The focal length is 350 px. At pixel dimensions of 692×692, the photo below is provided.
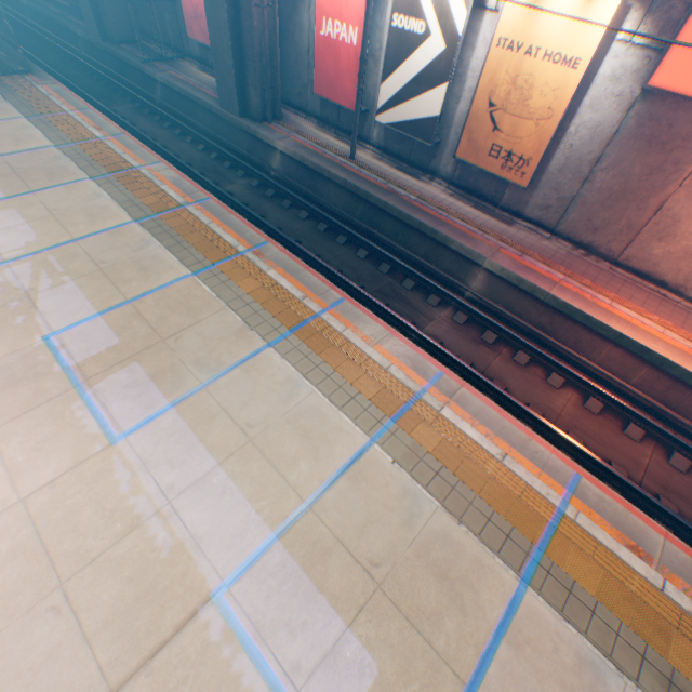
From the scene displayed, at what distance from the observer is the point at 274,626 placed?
4520 millimetres

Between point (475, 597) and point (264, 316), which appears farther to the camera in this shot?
point (264, 316)

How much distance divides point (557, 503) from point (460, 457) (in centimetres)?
173

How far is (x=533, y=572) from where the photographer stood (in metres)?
5.25

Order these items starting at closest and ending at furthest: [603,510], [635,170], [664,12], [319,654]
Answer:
[319,654] < [603,510] < [664,12] < [635,170]

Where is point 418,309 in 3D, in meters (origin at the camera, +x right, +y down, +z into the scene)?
(2.22, -1.10, 10.52)

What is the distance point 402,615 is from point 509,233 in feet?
36.5

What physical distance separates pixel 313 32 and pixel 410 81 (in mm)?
5567

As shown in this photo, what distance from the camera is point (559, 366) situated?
9.26 metres

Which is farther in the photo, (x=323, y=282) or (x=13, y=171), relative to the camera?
(x=13, y=171)

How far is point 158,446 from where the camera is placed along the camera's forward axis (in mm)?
5855

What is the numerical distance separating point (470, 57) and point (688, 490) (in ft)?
42.2

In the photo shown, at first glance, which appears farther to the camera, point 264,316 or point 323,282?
point 323,282

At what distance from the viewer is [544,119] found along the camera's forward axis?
31.1 feet

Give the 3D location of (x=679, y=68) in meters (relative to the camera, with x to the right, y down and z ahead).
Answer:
(7.47, -6.21, 7.75)

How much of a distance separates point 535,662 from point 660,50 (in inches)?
486

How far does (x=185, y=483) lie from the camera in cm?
552

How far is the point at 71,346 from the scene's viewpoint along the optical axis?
694 cm

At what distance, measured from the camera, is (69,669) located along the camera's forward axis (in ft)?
13.4

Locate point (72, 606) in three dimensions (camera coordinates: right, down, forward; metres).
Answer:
(-3.51, 3.34, 4.45)

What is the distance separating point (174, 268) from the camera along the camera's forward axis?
8.71 m

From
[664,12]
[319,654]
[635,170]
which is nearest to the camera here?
[319,654]

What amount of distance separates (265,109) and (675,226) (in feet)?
50.7
